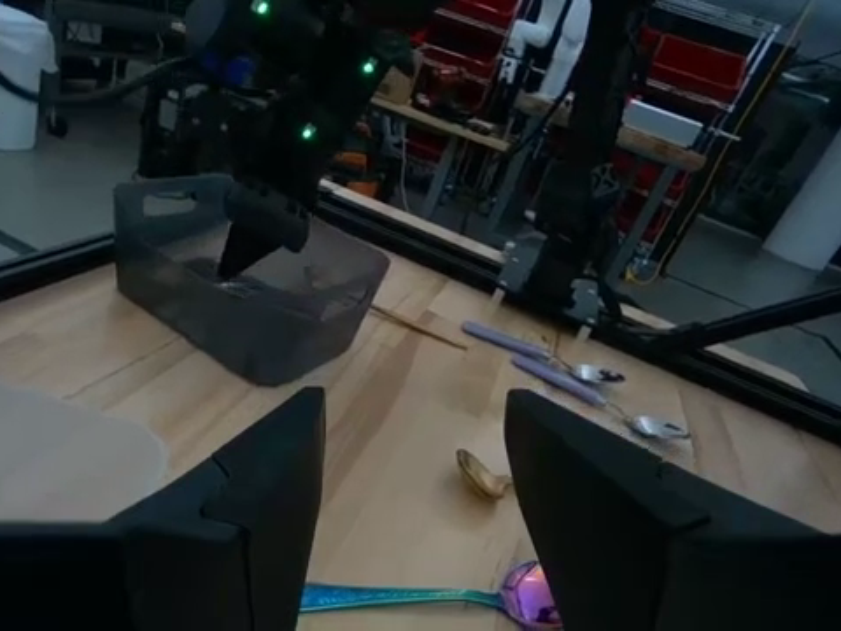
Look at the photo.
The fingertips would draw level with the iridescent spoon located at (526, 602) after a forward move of 128 millimetres.
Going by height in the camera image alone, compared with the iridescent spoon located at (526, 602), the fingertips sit higher.
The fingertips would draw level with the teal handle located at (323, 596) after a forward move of 111 millimetres.
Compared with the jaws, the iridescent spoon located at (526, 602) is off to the right.
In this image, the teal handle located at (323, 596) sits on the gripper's left.
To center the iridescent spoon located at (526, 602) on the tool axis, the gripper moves 69 millimetres to the right and 180 millimetres down.
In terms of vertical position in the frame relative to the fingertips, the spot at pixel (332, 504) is further down.
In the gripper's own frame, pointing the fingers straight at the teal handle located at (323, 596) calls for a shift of 34 millimetres to the left and 159 millimetres down.
